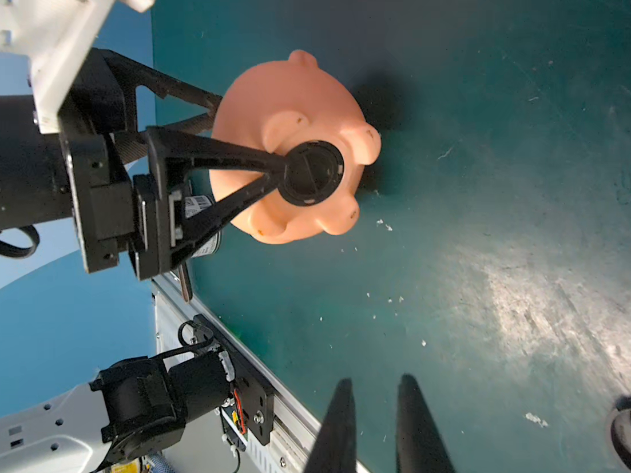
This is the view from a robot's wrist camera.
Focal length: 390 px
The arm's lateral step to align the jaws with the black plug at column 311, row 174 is 3.3 cm to the left.
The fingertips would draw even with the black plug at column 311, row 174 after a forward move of 14.6 cm.
